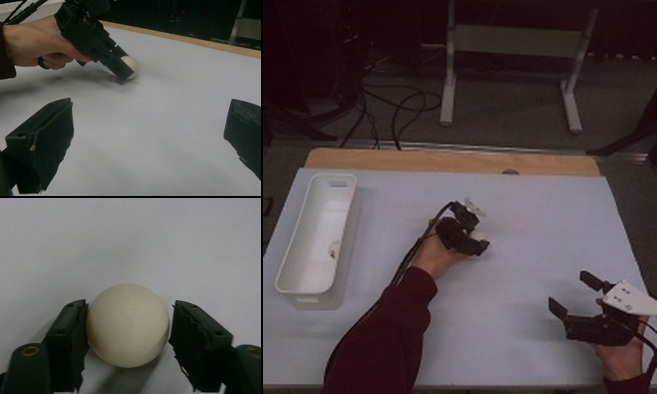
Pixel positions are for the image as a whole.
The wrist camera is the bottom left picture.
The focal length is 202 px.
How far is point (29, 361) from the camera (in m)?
0.061
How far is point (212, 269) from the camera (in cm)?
13.9
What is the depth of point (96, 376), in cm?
10.8
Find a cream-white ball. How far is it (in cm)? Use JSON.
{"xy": [128, 324], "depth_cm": 7.2}
